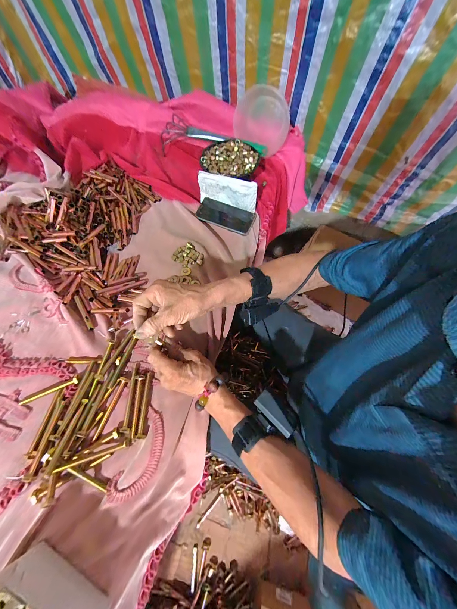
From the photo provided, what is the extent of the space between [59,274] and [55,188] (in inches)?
8.94

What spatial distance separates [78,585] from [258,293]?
45.4 cm

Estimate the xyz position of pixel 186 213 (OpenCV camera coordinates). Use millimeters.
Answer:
(-116, -249, 570)

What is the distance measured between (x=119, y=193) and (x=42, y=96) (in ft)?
1.749

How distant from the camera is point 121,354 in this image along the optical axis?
405mm

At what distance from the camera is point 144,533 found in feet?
1.036

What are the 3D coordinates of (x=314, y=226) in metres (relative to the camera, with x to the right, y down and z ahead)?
(0.468, -0.425, 1.138)

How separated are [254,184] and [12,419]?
0.686 metres

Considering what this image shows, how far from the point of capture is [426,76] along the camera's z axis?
54.0 cm

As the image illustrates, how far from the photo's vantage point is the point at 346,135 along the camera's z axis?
0.697 m

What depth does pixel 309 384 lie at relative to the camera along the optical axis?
0.409m

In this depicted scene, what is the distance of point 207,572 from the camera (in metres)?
0.600

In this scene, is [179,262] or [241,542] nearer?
[179,262]

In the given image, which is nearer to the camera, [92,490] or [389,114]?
[92,490]

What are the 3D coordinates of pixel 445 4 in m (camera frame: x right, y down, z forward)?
(0.467, -0.647, 0.451)

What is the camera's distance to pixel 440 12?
46.4 cm

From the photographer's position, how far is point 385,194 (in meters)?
0.759

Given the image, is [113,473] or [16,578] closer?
[16,578]

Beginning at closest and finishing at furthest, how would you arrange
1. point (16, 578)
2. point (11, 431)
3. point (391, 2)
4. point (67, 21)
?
point (16, 578), point (11, 431), point (391, 2), point (67, 21)

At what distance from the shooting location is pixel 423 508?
18.0 centimetres

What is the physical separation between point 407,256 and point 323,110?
742mm

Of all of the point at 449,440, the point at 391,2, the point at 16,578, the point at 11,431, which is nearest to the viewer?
the point at 449,440

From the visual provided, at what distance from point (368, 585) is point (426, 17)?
0.983 meters
